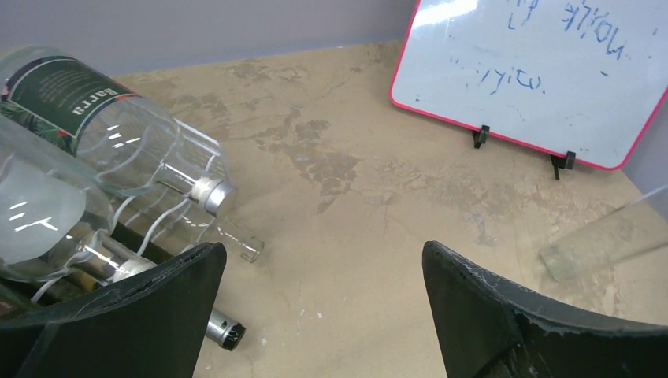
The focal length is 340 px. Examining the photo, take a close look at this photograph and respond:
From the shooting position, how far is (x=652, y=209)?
1.207ft

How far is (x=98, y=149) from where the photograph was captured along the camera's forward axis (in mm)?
285

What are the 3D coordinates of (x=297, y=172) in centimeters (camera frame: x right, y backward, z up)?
(-6.3, -51.4, 3.1)

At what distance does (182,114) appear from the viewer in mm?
534

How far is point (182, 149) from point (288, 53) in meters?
0.40

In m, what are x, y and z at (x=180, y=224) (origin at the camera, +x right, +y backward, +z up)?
(-0.192, -0.408, -0.038)

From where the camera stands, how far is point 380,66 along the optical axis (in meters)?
0.67

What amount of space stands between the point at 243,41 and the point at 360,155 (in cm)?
29.4

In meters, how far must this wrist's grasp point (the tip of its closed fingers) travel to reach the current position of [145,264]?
0.20

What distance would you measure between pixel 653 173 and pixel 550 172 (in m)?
0.21

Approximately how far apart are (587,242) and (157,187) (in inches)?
20.46

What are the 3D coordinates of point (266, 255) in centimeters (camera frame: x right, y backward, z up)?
(-9.5, -44.3, -8.3)

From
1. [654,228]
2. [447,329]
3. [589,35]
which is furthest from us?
[589,35]

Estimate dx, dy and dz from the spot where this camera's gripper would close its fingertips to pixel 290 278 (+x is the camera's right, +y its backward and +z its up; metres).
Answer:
(-0.055, -0.285, -0.085)

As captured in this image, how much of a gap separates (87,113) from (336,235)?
310mm

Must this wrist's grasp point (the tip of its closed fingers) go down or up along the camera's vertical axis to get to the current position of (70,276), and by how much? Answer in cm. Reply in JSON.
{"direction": "down", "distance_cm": 5.4}

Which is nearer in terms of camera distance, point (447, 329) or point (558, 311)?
point (558, 311)

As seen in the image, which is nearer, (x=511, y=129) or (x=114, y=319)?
(x=114, y=319)

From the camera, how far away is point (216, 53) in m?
0.60

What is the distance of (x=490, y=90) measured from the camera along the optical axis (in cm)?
56.1

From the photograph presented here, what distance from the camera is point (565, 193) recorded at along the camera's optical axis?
0.58 m

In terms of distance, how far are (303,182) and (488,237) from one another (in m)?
0.29

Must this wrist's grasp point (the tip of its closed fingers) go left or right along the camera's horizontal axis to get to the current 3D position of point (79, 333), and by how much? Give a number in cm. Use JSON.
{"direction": "left", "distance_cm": 4.3}

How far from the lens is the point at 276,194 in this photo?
48.9 cm

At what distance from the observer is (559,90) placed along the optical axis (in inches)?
21.51

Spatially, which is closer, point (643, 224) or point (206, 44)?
point (643, 224)

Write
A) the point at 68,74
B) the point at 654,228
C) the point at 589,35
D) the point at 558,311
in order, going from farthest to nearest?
the point at 589,35, the point at 654,228, the point at 68,74, the point at 558,311
